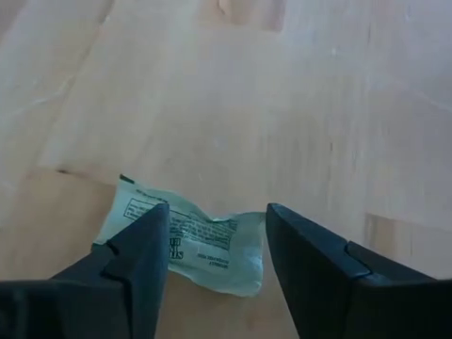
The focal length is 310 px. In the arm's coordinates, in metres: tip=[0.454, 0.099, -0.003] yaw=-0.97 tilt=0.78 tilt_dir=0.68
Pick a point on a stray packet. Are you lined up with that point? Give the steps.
Stray packet: pixel (215, 254)
Where the gripper would land if it went straight down: (224, 221)
Error right in the picture ≈ -0.003 m
Error up in the picture ≈ -0.012 m
Picture right, in the arm's axes = (cos(yaw), sin(yaw)) = (cos(-0.97), sin(-0.97)) = (0.565, -0.825)
Picture up, in the arm's axes = (-sin(yaw), cos(yaw)) = (0.825, 0.565)
Move = error right × picture right + error up × picture up = -0.003 × (0.565, -0.825) + (-0.012) × (0.825, 0.565) = (-0.012, -0.004) m
New position = tip + move = (0.454, 0.099) + (-0.012, -0.004) = (0.442, 0.095) m
Distance to move = √((-0.012)² + (-0.004)²) = 0.013 m
Lined up (within 0.02 m)? 0.013 < 0.02, so yes
